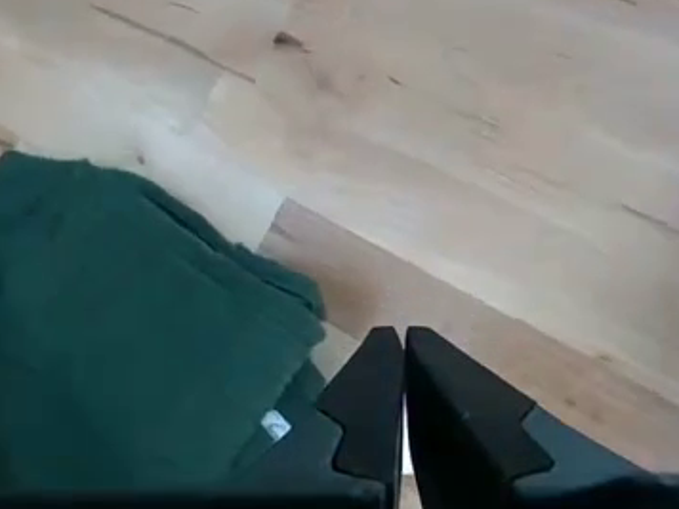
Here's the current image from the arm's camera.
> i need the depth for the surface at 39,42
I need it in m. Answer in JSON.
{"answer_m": 0.376}
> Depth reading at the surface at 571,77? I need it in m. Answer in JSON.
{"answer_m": 0.265}
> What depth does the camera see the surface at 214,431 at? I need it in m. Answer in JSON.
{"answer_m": 0.292}
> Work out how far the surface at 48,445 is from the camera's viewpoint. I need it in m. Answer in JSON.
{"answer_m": 0.326}
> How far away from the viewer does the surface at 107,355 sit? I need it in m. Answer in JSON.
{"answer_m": 0.318}
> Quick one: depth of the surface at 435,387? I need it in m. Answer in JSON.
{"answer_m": 0.079}
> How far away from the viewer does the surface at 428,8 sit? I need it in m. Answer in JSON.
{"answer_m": 0.291}
